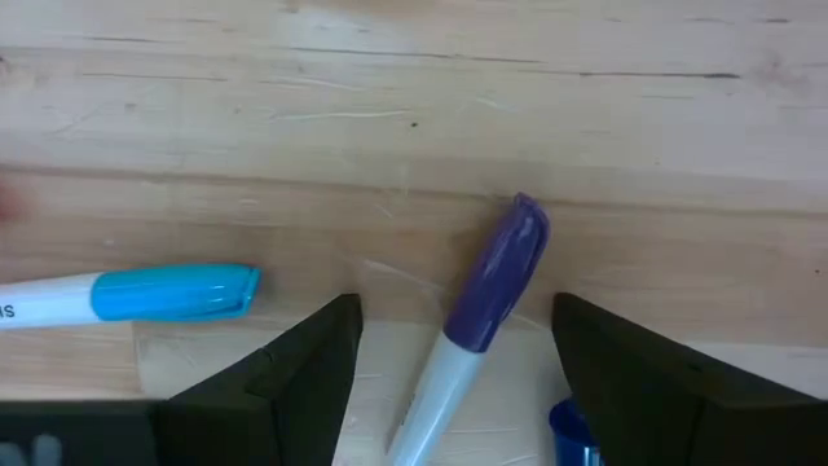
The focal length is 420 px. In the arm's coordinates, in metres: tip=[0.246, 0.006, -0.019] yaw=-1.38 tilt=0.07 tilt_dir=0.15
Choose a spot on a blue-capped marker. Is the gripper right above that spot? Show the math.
Blue-capped marker: at (176, 293)
Where the gripper would land: (455, 307)
Offset right in the picture ≈ -0.066 m
Offset up in the picture ≈ 0.008 m
Picture right, in the arm's axes = (cos(yaw), sin(yaw)) = (cos(-1.38), sin(-1.38)) = (0.190, -0.982)
Picture up, in the arm's axes = (-sin(yaw), cos(yaw)) = (0.982, 0.190)
Move = offset right × picture right + offset up × picture up = -0.066 × (0.190, -0.982) + 0.008 × (0.982, 0.190) = (-0.005, 0.066) m
Target = tip + move = (0.246, 0.006) + (-0.005, 0.066) = (0.241, 0.072) m
Distance to move = √((-0.005)² + 0.066²) = 0.066 m
Lined up (within 0.02 m)? 0.066 ≥ 0.02, so no
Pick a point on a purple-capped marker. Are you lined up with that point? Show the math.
Purple-capped marker: at (507, 263)
Where the gripper would land: (455, 307)
Offset right in the picture ≈ 0.011 m
Offset up in the picture ≈ 0.015 m
Picture right, in the arm's axes = (cos(yaw), sin(yaw)) = (cos(-1.38), sin(-1.38)) = (0.190, -0.982)
Picture up, in the arm's axes = (-sin(yaw), cos(yaw)) = (0.982, 0.190)
Move = offset right × picture right + offset up × picture up = 0.011 × (0.190, -0.982) + 0.015 × (0.982, 0.190) = (0.017, -0.008) m
Target = tip + move = (0.246, 0.006) + (0.017, -0.008) = (0.263, -0.002) m
Distance to move = √(0.017² + (-0.008)²) = 0.019 m
Lined up (within 0.02 m)? 0.019 < 0.02, so yes
